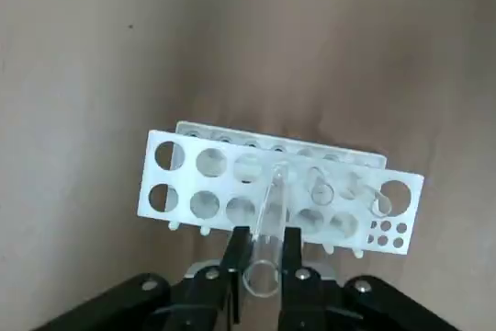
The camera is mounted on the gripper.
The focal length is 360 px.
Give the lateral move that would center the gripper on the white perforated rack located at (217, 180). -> left 4.8 cm
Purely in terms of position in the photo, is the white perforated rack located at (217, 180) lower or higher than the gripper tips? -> higher
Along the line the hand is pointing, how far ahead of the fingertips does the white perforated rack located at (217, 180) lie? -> around 11.9 cm
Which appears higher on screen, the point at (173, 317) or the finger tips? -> the finger tips
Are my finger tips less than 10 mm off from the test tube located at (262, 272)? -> no
